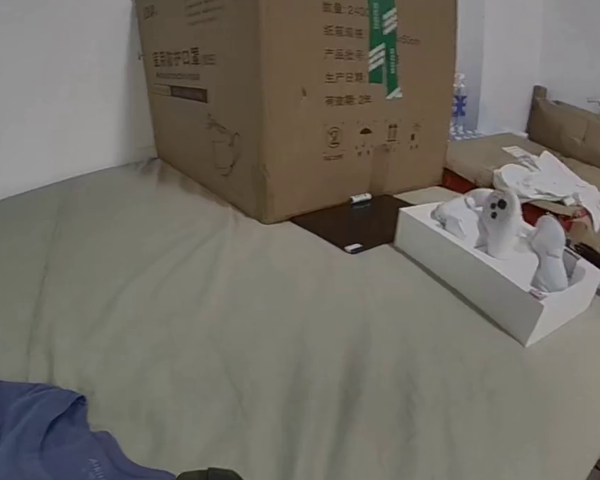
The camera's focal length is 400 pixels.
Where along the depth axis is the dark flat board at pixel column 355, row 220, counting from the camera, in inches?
About 29.0 in.
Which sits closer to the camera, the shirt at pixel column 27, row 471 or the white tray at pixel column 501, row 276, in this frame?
The shirt.
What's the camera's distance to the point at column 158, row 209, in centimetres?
About 75.2 cm.
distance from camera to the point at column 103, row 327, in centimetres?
About 43.0 cm.
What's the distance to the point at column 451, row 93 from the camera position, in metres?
About 0.883 m.
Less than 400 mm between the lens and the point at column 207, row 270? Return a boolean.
False
